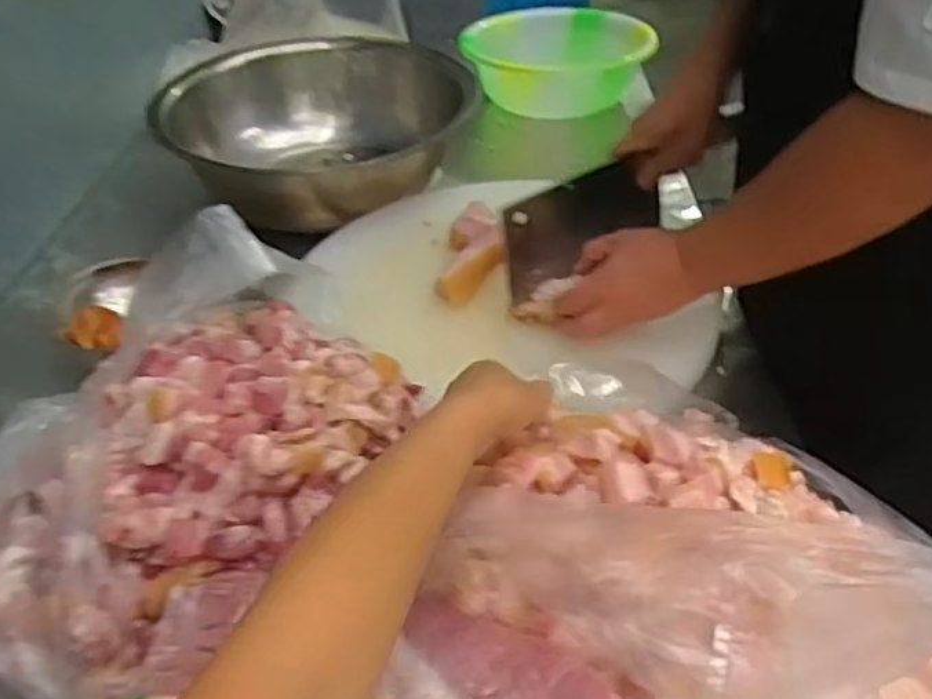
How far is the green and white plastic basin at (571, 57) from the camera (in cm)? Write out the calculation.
Endpoints: (457, 47), (659, 47)
Real span ≈ 31.3 cm
Apparent span = 659 − 457 = 202 px
Focal length ≈ 800 px
Distance = focal length × real span ÷ apparent span = 800 × 31.3 ÷ 202 = 124.0 cm
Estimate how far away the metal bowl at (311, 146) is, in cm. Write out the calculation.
Endpoints: (145, 111), (471, 109)
Real span ≈ 43.9 cm
Apparent span = √((471 − 145)² + (111 − 109)²) = 326 px
Distance = focal length × real span ÷ apparent span = 800 × 43.9 ÷ 326 = 107.7 cm
